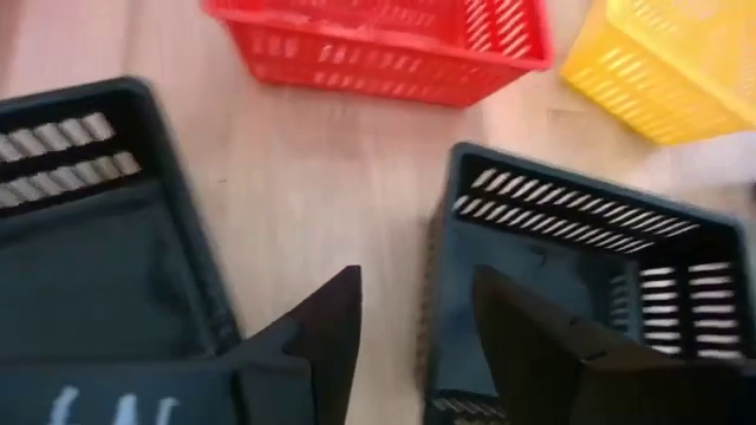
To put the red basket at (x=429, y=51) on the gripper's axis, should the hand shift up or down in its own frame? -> Up.
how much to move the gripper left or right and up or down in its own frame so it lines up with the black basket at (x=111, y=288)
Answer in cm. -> Left by 11.8 cm, down by 2.5 cm.
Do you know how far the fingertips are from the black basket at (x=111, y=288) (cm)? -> ~12.6 cm.
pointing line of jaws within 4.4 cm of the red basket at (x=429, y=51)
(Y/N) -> N.
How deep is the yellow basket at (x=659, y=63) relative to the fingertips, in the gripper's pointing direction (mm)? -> ~118 mm.
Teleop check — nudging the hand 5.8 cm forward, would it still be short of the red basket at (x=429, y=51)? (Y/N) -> Y.
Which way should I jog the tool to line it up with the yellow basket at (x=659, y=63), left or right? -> Right.
